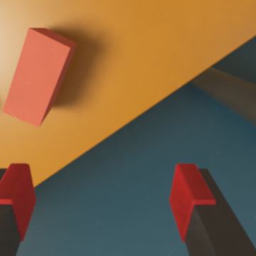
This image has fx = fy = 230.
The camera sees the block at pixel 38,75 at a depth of 220 mm.
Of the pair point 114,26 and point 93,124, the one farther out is point 93,124.
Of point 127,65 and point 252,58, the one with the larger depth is point 252,58.
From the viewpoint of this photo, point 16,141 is 312 mm away.
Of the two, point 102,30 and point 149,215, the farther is point 149,215.
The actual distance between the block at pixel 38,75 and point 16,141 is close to 135 mm.
